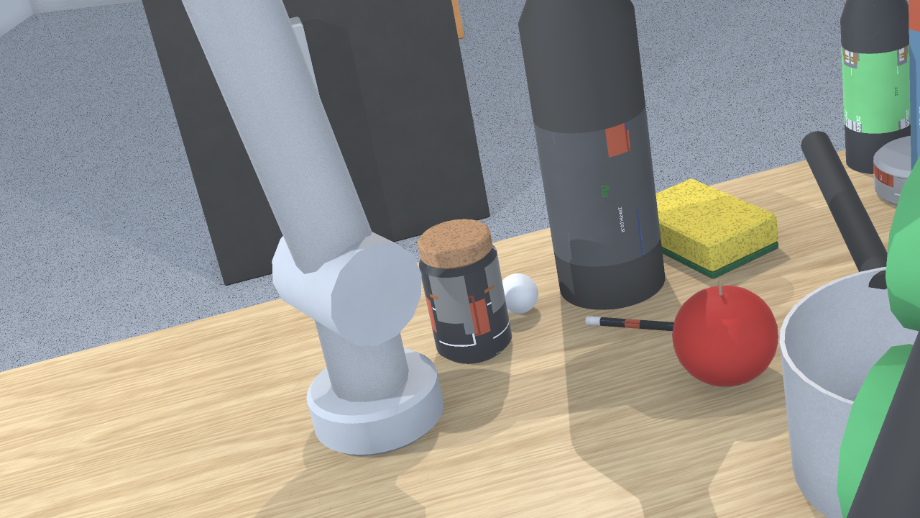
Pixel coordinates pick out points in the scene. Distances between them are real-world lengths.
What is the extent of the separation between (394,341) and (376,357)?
0.020 m

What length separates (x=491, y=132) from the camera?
320.4 cm

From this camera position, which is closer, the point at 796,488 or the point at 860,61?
the point at 796,488

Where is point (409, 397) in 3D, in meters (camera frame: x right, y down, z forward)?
(-0.036, 0.098, 0.928)

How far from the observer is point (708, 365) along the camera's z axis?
2.964 ft

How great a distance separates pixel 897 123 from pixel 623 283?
1.034 ft

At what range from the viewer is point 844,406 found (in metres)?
0.737

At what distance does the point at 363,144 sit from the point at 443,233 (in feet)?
5.475

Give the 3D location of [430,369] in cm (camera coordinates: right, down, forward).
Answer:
(-2.1, 8.0, 95.6)

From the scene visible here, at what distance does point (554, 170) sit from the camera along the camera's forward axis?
40.01 inches

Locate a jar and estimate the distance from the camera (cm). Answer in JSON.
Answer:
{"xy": [464, 291], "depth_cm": 98.4}

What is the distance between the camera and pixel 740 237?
106.9 centimetres

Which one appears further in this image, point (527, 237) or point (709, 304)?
point (527, 237)

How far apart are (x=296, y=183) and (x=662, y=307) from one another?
34.4cm

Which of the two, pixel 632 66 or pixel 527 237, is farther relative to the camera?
pixel 527 237

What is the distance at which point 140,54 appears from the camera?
4.335 meters

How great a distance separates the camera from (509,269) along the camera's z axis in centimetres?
114.7

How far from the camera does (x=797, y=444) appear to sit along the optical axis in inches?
31.57
